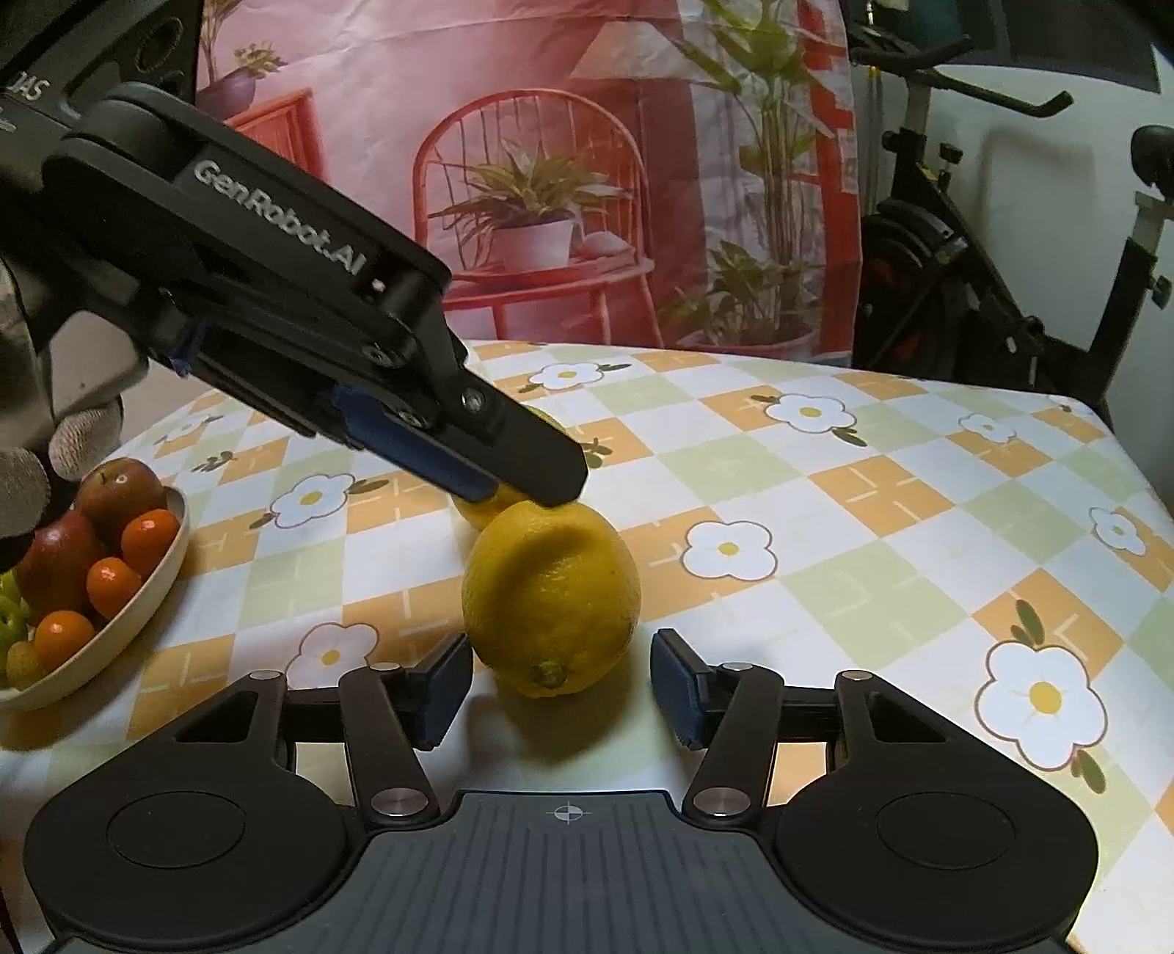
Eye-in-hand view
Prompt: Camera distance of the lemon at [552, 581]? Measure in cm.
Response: 12.3 cm.

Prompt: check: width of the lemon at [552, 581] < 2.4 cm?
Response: No.

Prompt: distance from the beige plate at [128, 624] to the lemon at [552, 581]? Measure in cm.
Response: 21.2 cm.

